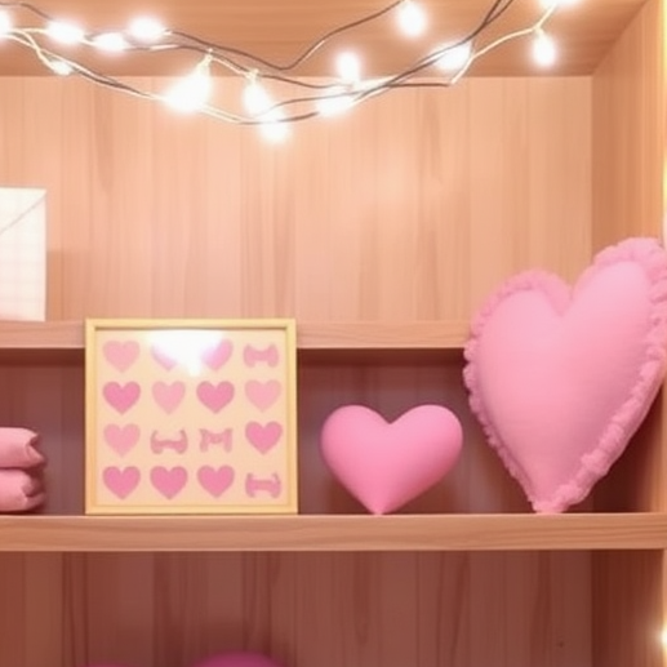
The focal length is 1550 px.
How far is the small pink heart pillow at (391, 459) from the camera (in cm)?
174.4
